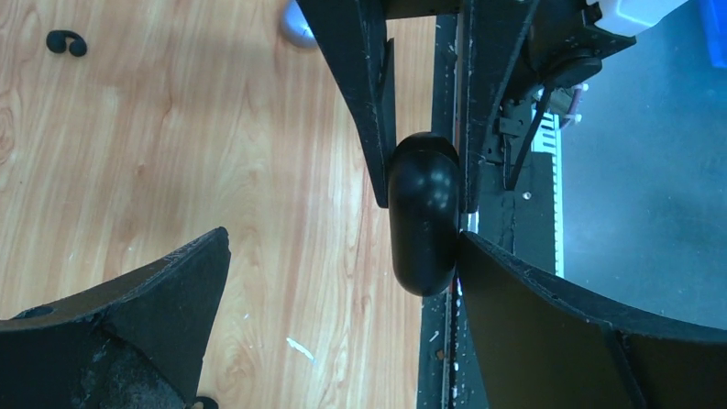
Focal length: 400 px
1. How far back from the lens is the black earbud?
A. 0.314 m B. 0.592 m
A.
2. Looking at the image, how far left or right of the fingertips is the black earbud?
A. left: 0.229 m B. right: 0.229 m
A.
